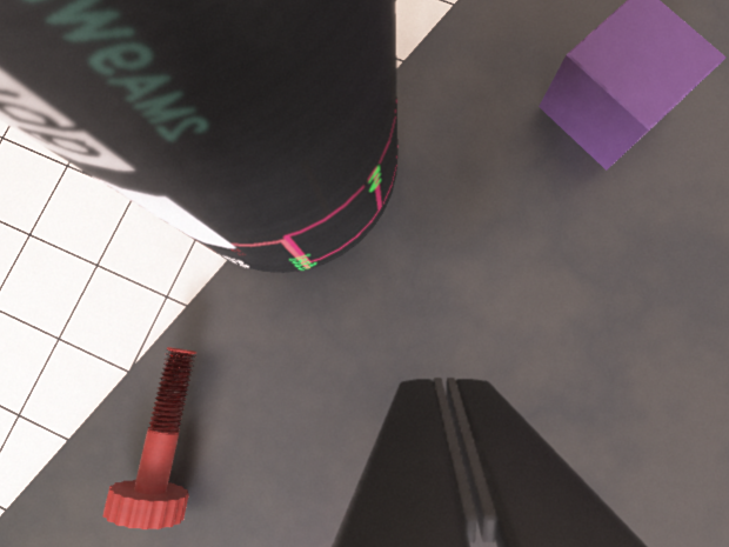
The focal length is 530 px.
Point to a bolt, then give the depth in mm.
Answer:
(156, 458), 133 mm

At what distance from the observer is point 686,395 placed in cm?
14.0

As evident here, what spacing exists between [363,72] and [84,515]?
0.14 m

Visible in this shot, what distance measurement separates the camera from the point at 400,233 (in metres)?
0.15

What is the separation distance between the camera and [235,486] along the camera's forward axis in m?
0.14

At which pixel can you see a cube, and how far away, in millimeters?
[627,77], 128 millimeters

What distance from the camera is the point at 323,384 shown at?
14.7 centimetres

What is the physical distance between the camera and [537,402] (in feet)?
0.47

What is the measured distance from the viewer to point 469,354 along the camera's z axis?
0.477 ft

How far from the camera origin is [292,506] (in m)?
0.14

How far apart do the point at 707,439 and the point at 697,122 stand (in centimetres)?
8.9

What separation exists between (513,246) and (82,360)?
128 mm

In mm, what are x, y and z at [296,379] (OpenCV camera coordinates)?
(-19, 30, 148)

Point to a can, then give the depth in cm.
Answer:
(200,91), 5.6 cm

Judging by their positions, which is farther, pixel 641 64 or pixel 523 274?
pixel 523 274

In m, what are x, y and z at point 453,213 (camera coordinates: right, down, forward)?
(0.026, -0.017, 0.153)

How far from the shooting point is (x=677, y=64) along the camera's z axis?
0.13 metres

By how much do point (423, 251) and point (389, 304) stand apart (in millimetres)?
18
